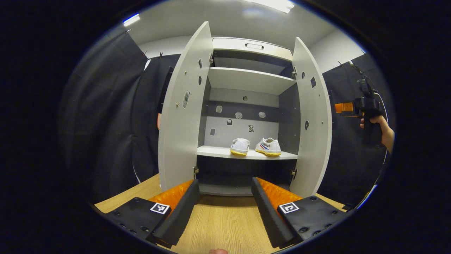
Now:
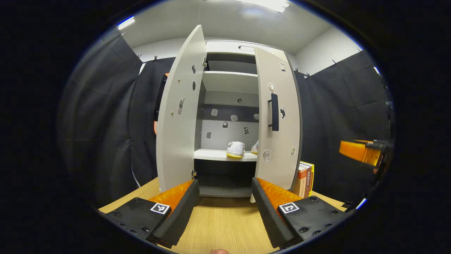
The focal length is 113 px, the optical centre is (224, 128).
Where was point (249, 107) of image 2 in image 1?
[254, 105]
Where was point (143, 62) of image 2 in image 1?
[148, 58]
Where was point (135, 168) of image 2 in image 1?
[136, 163]
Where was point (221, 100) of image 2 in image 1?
[226, 97]
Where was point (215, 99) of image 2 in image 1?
[220, 96]
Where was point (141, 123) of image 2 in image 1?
[144, 119]
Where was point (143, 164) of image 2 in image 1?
[145, 160]
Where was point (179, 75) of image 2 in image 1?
[186, 68]
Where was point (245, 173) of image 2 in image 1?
[249, 171]
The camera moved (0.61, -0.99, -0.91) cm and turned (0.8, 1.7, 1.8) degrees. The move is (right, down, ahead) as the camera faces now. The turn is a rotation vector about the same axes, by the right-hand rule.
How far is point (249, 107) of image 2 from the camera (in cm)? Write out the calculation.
Match in image 1: (254, 105)
Lens distortion: too large to triangulate
Depth: about 75.1 cm
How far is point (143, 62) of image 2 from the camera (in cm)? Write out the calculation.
Match in image 1: (148, 58)
Lens distortion: too large to triangulate
Depth: about 83.5 cm
